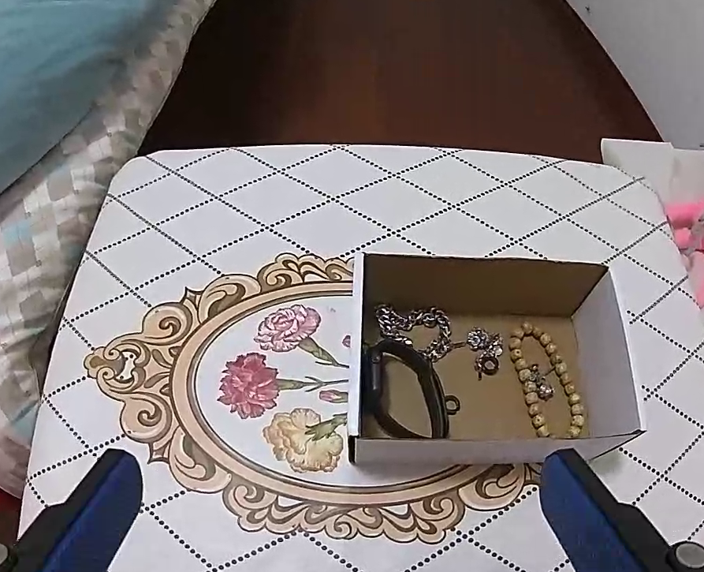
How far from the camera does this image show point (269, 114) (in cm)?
115.1

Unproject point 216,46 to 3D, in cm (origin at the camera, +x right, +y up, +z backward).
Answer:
(-41.7, 75.5, -134.1)

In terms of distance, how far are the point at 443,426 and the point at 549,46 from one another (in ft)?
5.014

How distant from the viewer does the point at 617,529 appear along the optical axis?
0.072m

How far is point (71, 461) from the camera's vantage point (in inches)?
11.44

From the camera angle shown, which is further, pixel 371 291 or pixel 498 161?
pixel 498 161

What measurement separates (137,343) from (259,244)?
127 mm

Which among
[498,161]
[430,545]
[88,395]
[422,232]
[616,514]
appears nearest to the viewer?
[616,514]

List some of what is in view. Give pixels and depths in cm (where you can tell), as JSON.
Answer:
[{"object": "open cardboard box", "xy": [618, 343], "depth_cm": 27.9}, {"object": "silver chain", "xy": [413, 323]}, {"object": "black band", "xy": [401, 394]}, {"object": "beige bead bracelet", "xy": [547, 383]}]

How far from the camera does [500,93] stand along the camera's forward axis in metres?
1.217

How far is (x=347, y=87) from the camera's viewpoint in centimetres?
120.9

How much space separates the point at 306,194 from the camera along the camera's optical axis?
1.378ft

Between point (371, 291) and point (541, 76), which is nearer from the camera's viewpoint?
point (371, 291)

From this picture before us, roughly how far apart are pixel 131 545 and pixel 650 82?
4.659 feet

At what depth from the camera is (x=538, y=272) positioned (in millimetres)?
309

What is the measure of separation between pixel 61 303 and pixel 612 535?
0.469m

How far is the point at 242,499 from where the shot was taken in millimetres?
285

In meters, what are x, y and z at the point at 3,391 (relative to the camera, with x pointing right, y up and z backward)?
(-0.293, -0.085, -0.323)
